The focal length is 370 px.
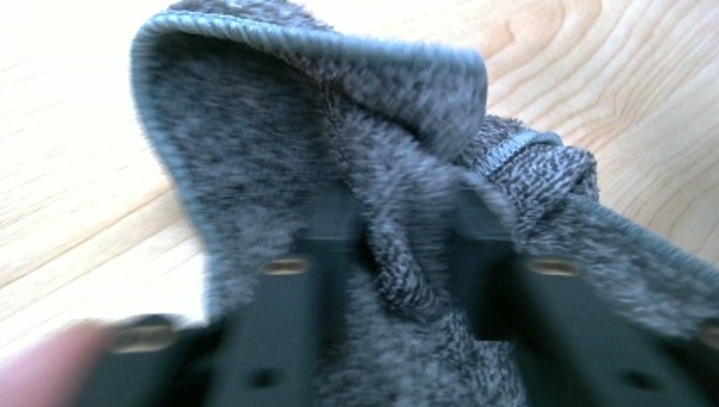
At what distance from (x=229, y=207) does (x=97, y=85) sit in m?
0.090

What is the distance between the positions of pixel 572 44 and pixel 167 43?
0.201m

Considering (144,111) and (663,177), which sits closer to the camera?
(144,111)

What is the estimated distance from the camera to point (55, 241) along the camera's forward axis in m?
0.111

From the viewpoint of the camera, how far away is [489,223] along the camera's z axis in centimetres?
8.3

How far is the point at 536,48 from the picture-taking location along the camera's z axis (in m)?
0.194

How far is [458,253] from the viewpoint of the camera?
0.085 metres

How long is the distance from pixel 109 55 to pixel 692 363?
20.1cm

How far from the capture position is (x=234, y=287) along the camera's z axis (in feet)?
0.304

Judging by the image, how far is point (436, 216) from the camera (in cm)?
9.5

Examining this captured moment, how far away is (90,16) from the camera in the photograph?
6.42 inches

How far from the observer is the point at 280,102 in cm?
10.7

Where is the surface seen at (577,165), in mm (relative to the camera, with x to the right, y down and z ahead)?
(72, -13, 121)

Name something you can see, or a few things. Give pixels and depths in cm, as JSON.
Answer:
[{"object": "cloth", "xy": [278, 128], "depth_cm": 10.9}]

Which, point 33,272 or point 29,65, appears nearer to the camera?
point 33,272

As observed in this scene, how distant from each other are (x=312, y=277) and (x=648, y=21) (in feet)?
0.884

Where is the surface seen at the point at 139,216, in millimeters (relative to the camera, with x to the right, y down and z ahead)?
(-71, 4, 118)

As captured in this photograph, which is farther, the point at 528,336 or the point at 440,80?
the point at 440,80
